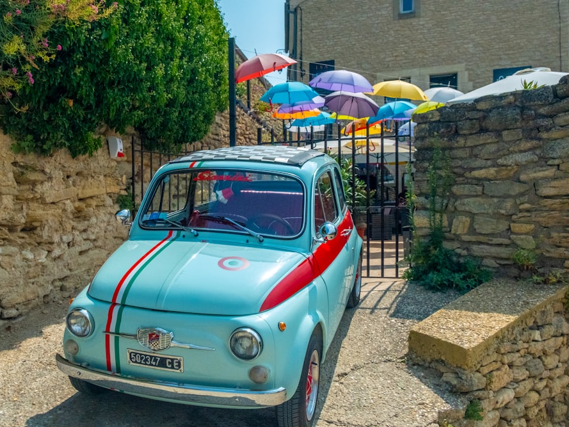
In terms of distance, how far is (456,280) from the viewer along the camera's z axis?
226 inches

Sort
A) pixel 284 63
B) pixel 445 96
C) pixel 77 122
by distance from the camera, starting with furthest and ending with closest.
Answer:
pixel 445 96 > pixel 284 63 > pixel 77 122

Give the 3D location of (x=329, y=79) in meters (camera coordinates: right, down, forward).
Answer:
(1.03, -3.04, 10.82)

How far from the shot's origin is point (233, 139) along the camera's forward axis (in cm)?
736

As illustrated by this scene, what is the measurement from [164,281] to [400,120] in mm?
13861

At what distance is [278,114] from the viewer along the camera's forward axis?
13.1 meters

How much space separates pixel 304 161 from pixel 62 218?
9.99 feet

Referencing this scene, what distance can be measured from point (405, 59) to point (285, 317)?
17130 mm

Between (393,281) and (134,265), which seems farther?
(393,281)

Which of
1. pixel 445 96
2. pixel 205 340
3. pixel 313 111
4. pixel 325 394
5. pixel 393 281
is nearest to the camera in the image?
pixel 205 340

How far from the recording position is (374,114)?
39.4 feet

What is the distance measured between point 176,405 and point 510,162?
443cm

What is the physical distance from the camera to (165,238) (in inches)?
141

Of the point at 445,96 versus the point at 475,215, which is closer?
the point at 475,215

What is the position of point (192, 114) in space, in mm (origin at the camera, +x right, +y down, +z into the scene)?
(-1375, -1480, 7117)

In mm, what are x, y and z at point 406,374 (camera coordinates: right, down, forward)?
(1031, 1362, 4054)

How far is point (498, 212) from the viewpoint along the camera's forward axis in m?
5.66

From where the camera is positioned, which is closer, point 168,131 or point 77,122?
point 77,122

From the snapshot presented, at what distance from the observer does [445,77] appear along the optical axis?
17.8 metres

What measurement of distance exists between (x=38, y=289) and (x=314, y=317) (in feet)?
11.1

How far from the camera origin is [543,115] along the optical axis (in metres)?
5.37

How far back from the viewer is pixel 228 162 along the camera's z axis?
12.8ft

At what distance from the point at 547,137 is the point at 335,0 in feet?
49.9
